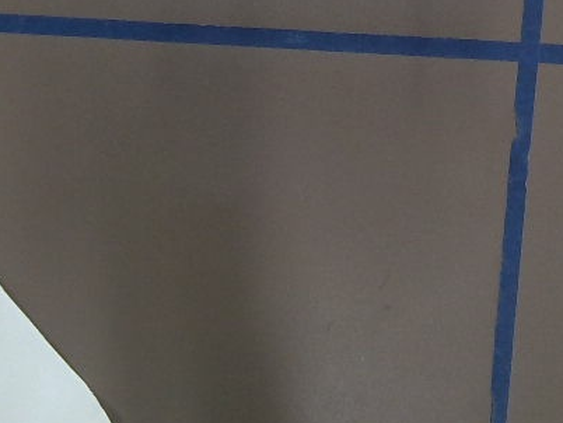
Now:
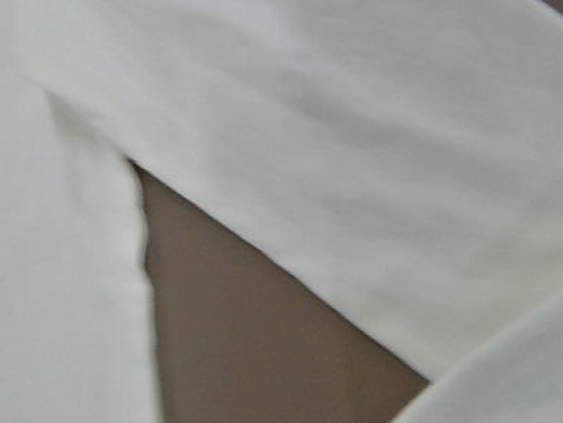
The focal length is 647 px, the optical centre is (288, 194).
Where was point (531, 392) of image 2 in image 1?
out of view
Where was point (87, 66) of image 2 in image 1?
out of view
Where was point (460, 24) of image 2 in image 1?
out of view
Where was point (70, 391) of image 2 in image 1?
out of view
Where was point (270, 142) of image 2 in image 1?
out of view
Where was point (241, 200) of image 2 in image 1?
out of view
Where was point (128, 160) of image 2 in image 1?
out of view
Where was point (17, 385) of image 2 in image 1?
out of view
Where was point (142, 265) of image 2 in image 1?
out of view
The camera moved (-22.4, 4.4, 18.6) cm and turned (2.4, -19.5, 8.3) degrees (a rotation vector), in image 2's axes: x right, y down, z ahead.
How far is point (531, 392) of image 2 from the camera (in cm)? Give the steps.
Same point in image 1: out of view, so can't triangulate
Depth ~ 19.4 cm
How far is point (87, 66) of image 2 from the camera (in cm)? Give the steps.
Same point in image 1: out of view, so can't triangulate
Depth ~ 30.2 cm
